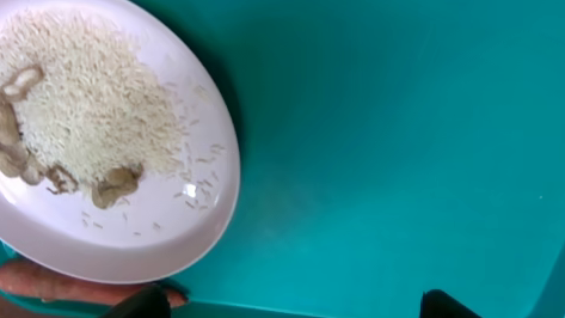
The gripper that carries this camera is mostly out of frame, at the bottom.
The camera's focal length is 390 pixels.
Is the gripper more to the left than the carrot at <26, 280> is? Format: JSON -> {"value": false}
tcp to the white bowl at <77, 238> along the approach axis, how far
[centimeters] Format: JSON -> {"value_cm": 14.5}
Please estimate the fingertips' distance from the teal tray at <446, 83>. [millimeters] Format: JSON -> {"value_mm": 162}
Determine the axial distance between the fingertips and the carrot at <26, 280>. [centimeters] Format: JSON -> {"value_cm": 12.7}
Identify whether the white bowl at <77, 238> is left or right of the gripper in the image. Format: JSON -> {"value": "left"}
